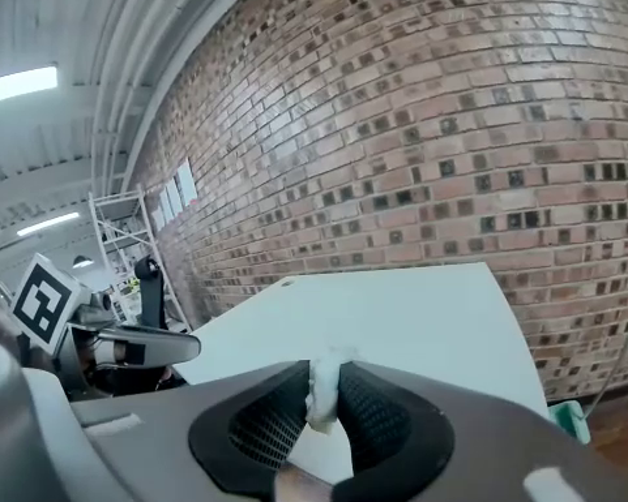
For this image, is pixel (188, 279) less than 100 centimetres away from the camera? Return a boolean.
false
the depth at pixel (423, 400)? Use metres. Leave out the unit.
0.055
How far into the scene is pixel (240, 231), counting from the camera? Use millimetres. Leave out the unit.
1046
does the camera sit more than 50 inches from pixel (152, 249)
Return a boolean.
true
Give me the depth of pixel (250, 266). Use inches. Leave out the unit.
42.8
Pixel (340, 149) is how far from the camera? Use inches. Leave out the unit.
25.1
